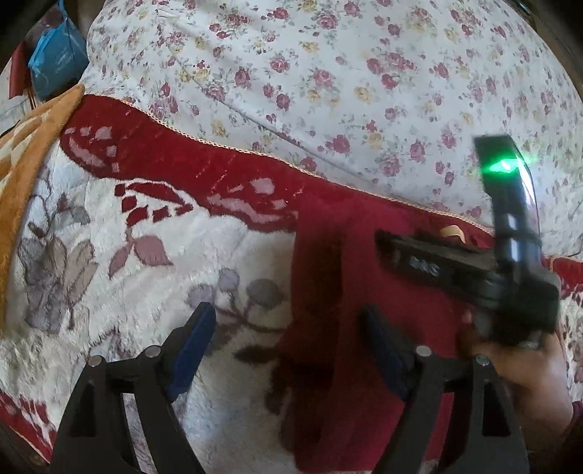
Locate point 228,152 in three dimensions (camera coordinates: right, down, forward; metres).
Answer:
(-0.082, -0.126, 0.283)

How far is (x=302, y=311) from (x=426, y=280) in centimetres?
8.3

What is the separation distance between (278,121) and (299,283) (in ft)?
0.715

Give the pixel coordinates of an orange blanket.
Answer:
[22,164]

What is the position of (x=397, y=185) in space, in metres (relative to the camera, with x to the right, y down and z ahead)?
(0.155, -0.085, 0.285)

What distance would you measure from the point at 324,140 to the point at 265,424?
305 mm

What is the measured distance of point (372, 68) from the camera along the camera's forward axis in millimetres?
217

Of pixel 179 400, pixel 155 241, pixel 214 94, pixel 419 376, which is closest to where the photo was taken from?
pixel 419 376

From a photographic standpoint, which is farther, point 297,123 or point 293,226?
point 297,123

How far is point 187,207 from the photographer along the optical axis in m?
0.224

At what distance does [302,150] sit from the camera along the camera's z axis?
28.5cm

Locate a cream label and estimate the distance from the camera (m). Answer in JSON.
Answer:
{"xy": [452, 232], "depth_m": 0.236}

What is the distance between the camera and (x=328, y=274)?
159mm

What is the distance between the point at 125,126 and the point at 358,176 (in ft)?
1.117

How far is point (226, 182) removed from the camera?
252 millimetres

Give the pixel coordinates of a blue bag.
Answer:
[55, 62]

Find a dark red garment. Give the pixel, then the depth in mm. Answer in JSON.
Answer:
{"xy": [328, 292], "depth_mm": 151}

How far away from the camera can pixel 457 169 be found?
0.249 meters

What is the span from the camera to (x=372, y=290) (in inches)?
5.04

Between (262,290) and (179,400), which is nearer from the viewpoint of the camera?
(179,400)

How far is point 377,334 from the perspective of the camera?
0.297ft
